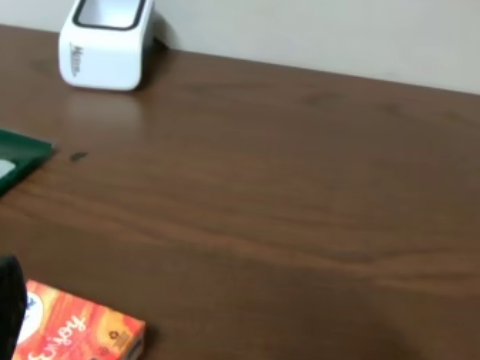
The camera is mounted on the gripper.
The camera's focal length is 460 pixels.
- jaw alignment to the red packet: Left: 3.3 inches, down: 4.5 inches.
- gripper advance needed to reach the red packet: 3.4 inches.
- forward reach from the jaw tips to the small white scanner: 16.0 inches.
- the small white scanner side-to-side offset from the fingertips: Left: 6.1 inches.
